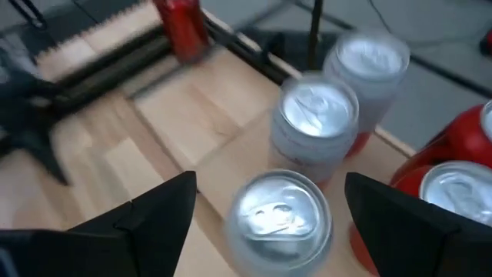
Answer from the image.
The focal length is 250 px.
If the image were flipped so that up becomes down, which side of the red cola can at x=180, y=11 would the Spindrift can at x=367, y=60 be on, left or right?

right

To drag the Spindrift can at x=367, y=60 toward the centre of the photo, which way should it be pulled, left or right?

left

Which direction, left or right, in the camera's frame, would you tell someone to slide the gripper so it sits level with the red cola can at x=180, y=11 side to side?

left

Of the Spindrift can at x=367, y=60 and the red cola can at x=180, y=11, is the Spindrift can at x=367, y=60 the one that isn't nearer the camera?

no

